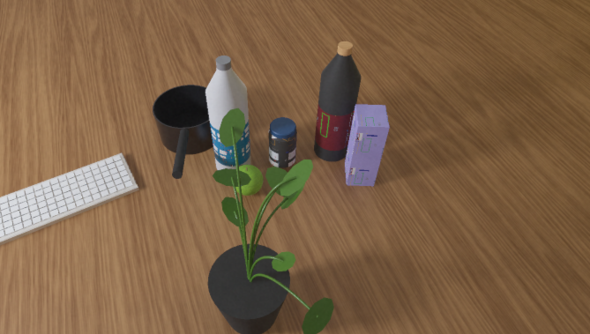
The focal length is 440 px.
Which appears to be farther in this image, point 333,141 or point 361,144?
point 333,141

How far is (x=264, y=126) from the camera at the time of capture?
47.35 inches

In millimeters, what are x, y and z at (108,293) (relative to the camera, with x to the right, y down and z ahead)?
(-373, 253, 864)

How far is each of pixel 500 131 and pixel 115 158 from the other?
1012mm

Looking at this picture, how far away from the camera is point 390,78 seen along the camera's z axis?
4.468ft

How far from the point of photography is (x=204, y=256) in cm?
93.0

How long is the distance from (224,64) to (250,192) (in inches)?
11.81

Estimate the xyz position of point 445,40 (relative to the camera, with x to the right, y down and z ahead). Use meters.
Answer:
(0.506, -0.428, 1.514)

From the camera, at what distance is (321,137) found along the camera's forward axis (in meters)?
1.079

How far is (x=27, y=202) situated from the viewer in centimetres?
98.7

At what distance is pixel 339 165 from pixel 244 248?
0.475 m

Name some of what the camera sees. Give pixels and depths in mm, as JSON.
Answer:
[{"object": "pot", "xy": [181, 115], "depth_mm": 1216}, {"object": "keyboard", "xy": [29, 210], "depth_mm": 972}, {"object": "box", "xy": [366, 144], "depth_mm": 968}, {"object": "bottle", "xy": [219, 104], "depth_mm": 906}]

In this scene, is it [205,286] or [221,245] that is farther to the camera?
[221,245]

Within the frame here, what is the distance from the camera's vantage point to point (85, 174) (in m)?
1.045

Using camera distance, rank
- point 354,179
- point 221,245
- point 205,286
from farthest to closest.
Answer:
point 354,179 > point 221,245 > point 205,286

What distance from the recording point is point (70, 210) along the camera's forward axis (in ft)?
3.206

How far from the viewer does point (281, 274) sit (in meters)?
0.769

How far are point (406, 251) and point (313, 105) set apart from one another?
19.98 inches
